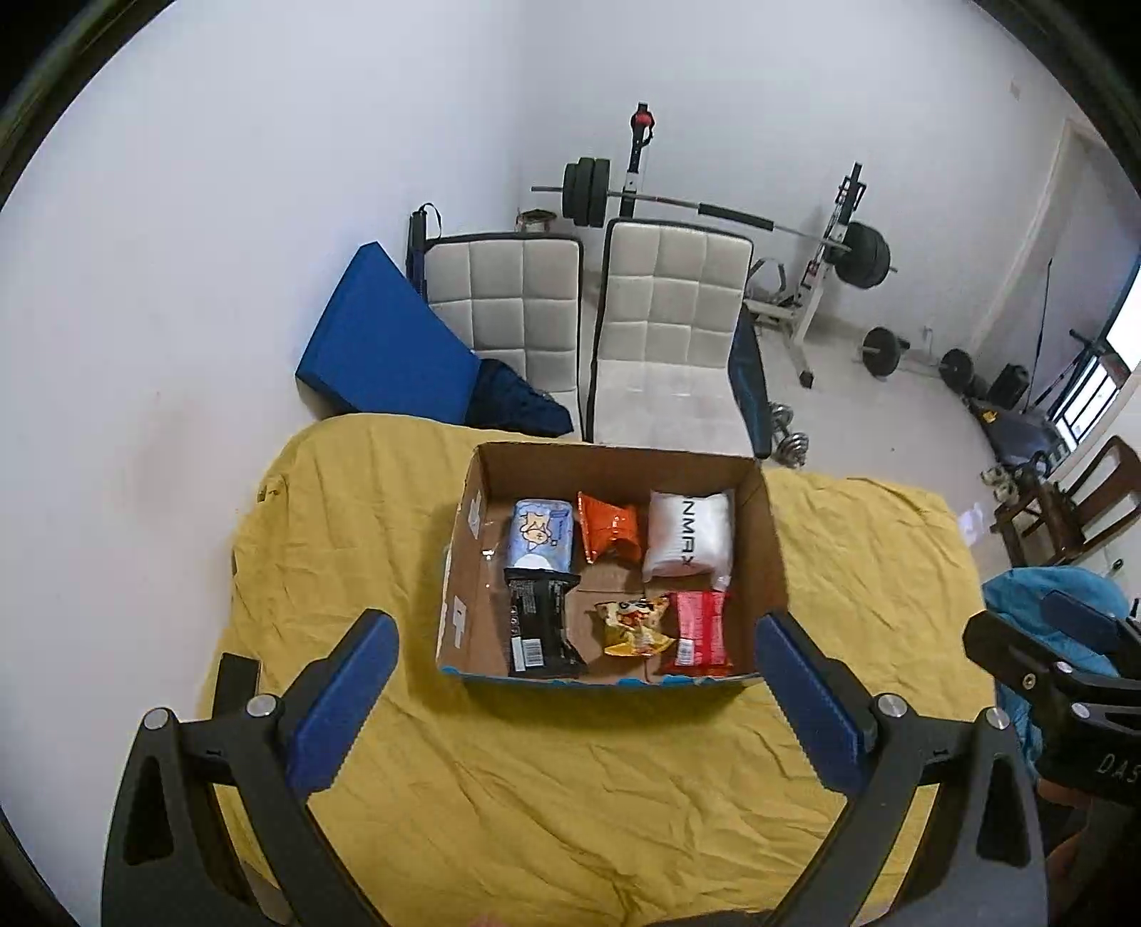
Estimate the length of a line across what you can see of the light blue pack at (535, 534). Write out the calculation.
Actual span ≈ 6.9 cm
Endpoints: (509, 532), (572, 537)
Apparent span = √((572 - 509)² + (537 - 532)²) = 63 px
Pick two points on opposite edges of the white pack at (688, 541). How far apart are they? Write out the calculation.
Actual span ≈ 8.9 cm
Endpoints: (685, 576), (694, 497)
Apparent span = √((694 - 685)² + (576 - 497)²) = 80 px
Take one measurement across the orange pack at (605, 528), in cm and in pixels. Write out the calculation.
Actual span ≈ 6.7 cm
Endpoints: (581, 532), (637, 523)
Apparent span = √((637 - 581)² + (532 - 523)²) = 57 px
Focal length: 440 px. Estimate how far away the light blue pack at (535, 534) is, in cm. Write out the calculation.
Distance from the camera = focal length × actual span / apparent span = 440 × 6.9 / 63 = 48.2 cm
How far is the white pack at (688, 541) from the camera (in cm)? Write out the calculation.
Distance from the camera = focal length × actual span / apparent span = 440 × 8.9 / 80 = 49.0 cm
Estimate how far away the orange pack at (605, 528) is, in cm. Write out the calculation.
Distance from the camera = focal length × actual span / apparent span = 440 × 6.7 / 57 = 51.7 cm
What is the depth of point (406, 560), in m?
0.487
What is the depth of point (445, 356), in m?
0.856
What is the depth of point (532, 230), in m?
1.639
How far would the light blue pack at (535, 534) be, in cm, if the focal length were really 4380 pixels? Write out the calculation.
Distance from the camera = focal length × actual span / apparent span = 4380 × 6.9 / 63 = 479.7 cm
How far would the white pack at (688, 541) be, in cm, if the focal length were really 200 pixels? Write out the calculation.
Distance from the camera = focal length × actual span / apparent span = 200 × 8.9 / 80 = 22.2 cm
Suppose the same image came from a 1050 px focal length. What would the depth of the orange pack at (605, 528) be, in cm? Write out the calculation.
Distance from the camera = focal length × actual span / apparent span = 1050 × 6.7 / 57 = 123.4 cm
